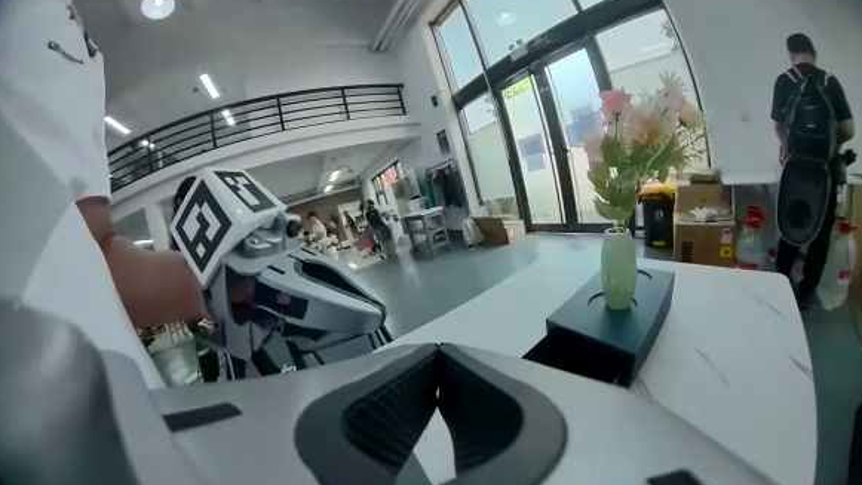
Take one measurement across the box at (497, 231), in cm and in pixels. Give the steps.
Real size ~ 67.5 cm
Edges: (482, 231), (524, 231)
Size in the image = 524 - 482 = 42 px
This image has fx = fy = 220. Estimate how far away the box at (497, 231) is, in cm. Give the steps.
Depth = focal length * real size / size in the image = 220 * 67.5 / 42 = 353.6 cm
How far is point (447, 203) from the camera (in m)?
4.457
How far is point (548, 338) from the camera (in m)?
0.322
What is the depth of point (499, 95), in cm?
316.1
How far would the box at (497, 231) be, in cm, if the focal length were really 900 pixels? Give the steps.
Depth = focal length * real size / size in the image = 900 * 67.5 / 42 = 1446.4 cm
